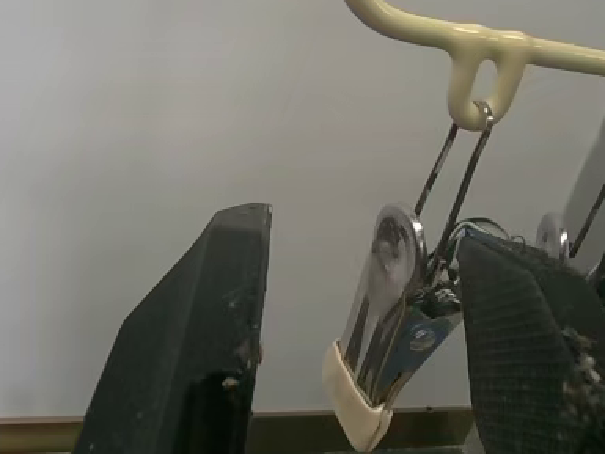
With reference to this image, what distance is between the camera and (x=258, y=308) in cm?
7.4

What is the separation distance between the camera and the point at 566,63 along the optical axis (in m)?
0.150

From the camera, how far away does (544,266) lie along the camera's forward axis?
82 millimetres

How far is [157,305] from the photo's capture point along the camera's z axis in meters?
0.074

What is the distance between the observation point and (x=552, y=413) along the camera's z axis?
69 mm

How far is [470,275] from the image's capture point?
0.100 meters

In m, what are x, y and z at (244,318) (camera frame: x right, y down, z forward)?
(-0.007, 0.010, 0.071)

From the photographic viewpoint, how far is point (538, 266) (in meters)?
0.082

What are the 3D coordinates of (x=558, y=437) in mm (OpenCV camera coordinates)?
(28, 23, 67)

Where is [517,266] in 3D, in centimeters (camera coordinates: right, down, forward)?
(2.9, 0.5, 8.4)

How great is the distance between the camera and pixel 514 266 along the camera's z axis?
0.085m

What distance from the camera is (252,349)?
0.069 meters
